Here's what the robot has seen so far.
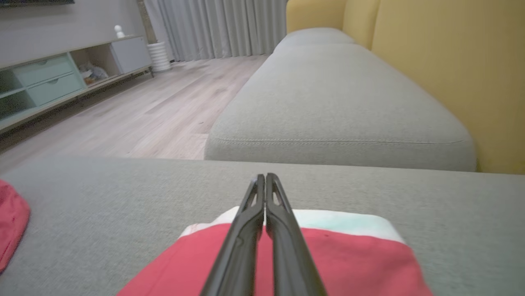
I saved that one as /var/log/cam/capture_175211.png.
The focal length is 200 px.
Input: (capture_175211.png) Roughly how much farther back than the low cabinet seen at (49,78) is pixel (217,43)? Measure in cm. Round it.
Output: 168
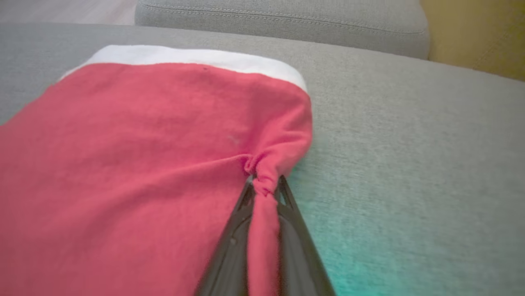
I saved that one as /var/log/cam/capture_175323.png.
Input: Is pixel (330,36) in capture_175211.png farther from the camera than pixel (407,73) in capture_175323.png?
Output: Yes.
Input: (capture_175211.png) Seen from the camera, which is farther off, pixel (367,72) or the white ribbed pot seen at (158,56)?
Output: white ribbed pot seen at (158,56)
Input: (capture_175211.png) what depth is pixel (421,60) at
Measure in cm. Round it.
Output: 60
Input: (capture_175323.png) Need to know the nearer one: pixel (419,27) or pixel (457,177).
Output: pixel (457,177)
